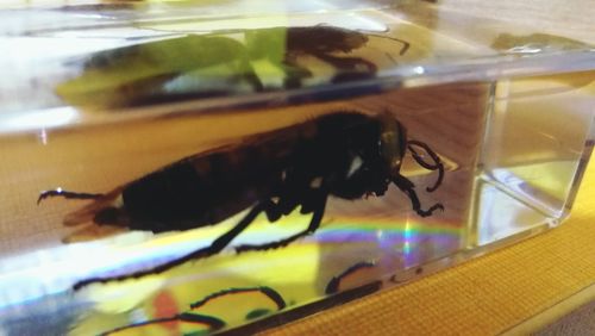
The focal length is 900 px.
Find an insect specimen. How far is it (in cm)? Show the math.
Location: (263, 182)
Opposite edges: (67, 222), (427, 147)
Apparent size = sqrt((427 - 67)**2 + (222 - 147)**2) = 368 px
Physical size ~ 3.8 cm
Distance = focal length * physical size / apparent size = 900 * 3.8 / 368 = 9.3 cm
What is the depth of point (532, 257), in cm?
10.4
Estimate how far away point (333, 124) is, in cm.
9.4
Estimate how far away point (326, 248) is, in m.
0.101
